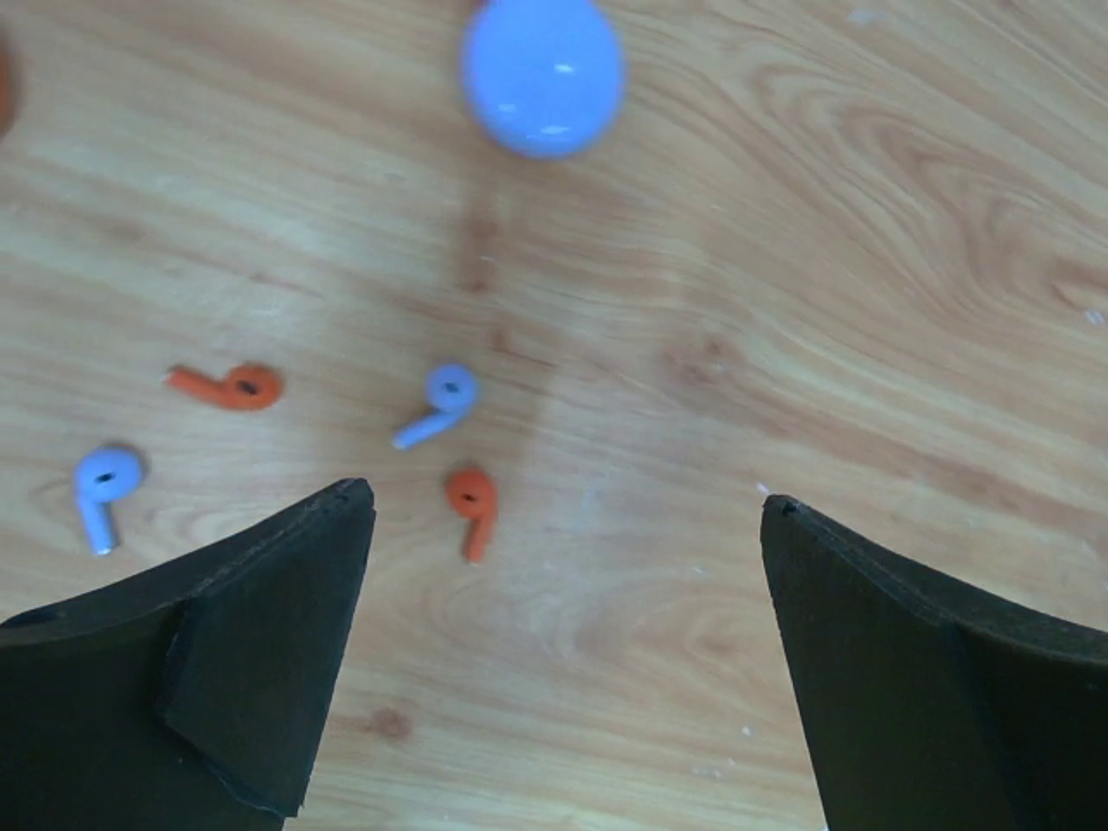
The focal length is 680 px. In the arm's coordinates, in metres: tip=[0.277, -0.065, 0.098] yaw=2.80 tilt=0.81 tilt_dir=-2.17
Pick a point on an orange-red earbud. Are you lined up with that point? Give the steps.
Orange-red earbud: at (471, 489)
Where the gripper would land if lowered straight down: (501, 450)
Error right in the picture ~ -0.011 m
Error up in the picture ~ -0.012 m
Picture right, in the arm's axes = (cos(yaw), sin(yaw)) = (cos(2.80), sin(2.80)) = (-0.942, 0.335)
Picture up, in the arm's axes = (-sin(yaw), cos(yaw)) = (-0.335, -0.942)
Move = error right * picture right + error up * picture up = -0.011 * (-0.942, 0.335) + (-0.012) * (-0.335, -0.942) = (0.014, 0.008) m
New position = tip + move = (0.277, -0.065) + (0.014, 0.008) = (0.291, -0.057) m
Distance to move = sqrt(0.014**2 + 0.008**2) = 0.016 m
Lined up (within 0.02 m)? 0.016 < 0.02, so yes
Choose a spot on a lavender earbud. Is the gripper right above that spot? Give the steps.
Lavender earbud: at (109, 475)
Where the gripper would land if lowered straight down: (501, 450)
Error right in the picture ~ -0.119 m
Error up in the picture ~ -0.005 m
Picture right, in the arm's axes = (cos(yaw), sin(yaw)) = (cos(2.80), sin(2.80)) = (-0.942, 0.335)
Picture up, in the arm's axes = (-sin(yaw), cos(yaw)) = (-0.335, -0.942)
Move = error right * picture right + error up * picture up = -0.119 * (-0.942, 0.335) + (-0.005) * (-0.335, -0.942) = (0.114, -0.035) m
New position = tip + move = (0.277, -0.065) + (0.114, -0.035) = (0.391, -0.100) m
Distance to move = sqrt(0.114**2 + (-0.035)**2) = 0.119 m
Lined up (within 0.02 m)? 0.119 >= 0.02, so no
